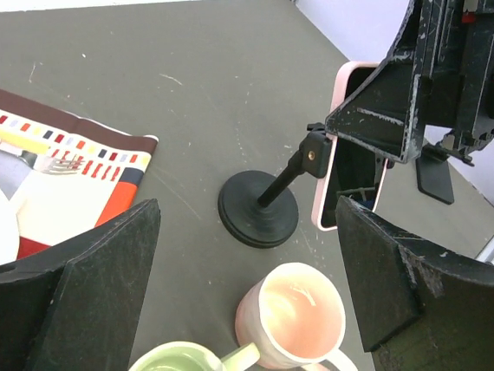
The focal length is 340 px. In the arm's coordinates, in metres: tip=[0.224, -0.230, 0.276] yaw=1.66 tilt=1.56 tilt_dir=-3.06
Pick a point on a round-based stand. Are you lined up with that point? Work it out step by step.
Round-based stand: at (260, 227)
Spot straight below the gripper: (164, 337)
Gap right in the image ≈ 0.099 m
Gap up in the image ≈ 0.134 m
Image right, in the arm's axes = (cos(yaw), sin(yaw)) = (cos(1.66), sin(1.66)) = (-0.089, 0.996)
Image up, in the arm's axes = (-sin(yaw), cos(yaw)) = (-0.996, -0.089)
Move = gap right × image right + gap up × image up = 0.099 × (-0.089, 0.996) + 0.134 × (-0.996, -0.089) = (-0.142, 0.087) m
New position = tip + move = (0.224, -0.230) + (-0.142, 0.087) = (0.082, -0.143) m
Length of the move = √((-0.142)² + 0.087²) = 0.167 m
Lined up (within 0.02 m)? 0.167 ≥ 0.02, so no
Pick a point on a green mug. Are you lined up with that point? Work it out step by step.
Green mug: at (173, 355)
Spot straight below the gripper: (164, 337)
Gap right in the image ≈ 0.002 m
Gap up in the image ≈ -0.028 m
Image right, in the arm's axes = (cos(yaw), sin(yaw)) = (cos(1.66), sin(1.66)) = (-0.089, 0.996)
Image up, in the arm's axes = (-sin(yaw), cos(yaw)) = (-0.996, -0.089)
Move = gap right × image right + gap up × image up = 0.002 × (-0.089, 0.996) + (-0.028) × (-0.996, -0.089) = (0.028, 0.004) m
New position = tip + move = (0.224, -0.230) + (0.028, 0.004) = (0.252, -0.226) m
Length of the move = √(0.028² + 0.004²) = 0.028 m
Lined up (within 0.02 m)? 0.028 ≥ 0.02, so no
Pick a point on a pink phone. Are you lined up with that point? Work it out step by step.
Pink phone: at (356, 171)
Spot straight below the gripper: (164, 337)
Gap right in the image ≈ 0.126 m
Gap up in the image ≈ 0.105 m
Image right, in the arm's axes = (cos(yaw), sin(yaw)) = (cos(1.66), sin(1.66)) = (-0.089, 0.996)
Image up, in the arm's axes = (-sin(yaw), cos(yaw)) = (-0.996, -0.089)
Move = gap right × image right + gap up × image up = 0.126 × (-0.089, 0.996) + 0.105 × (-0.996, -0.089) = (-0.116, 0.116) m
New position = tip + move = (0.224, -0.230) + (-0.116, 0.116) = (0.108, -0.114) m
Length of the move = √((-0.116)² + 0.116²) = 0.164 m
Lined up (within 0.02 m)? 0.164 ≥ 0.02, so no
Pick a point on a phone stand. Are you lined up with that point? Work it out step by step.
Phone stand: at (256, 204)
Spot straight below the gripper: (164, 337)
Gap right in the image ≈ 0.092 m
Gap up in the image ≈ 0.165 m
Image right, in the arm's axes = (cos(yaw), sin(yaw)) = (cos(1.66), sin(1.66)) = (-0.089, 0.996)
Image up, in the arm's axes = (-sin(yaw), cos(yaw)) = (-0.996, -0.089)
Move = gap right × image right + gap up × image up = 0.092 × (-0.089, 0.996) + 0.165 × (-0.996, -0.089) = (-0.173, 0.077) m
New position = tip + move = (0.224, -0.230) + (-0.173, 0.077) = (0.051, -0.153) m
Length of the move = √((-0.173)² + 0.077²) = 0.189 m
Lined up (within 0.02 m)? 0.189 ≥ 0.02, so no
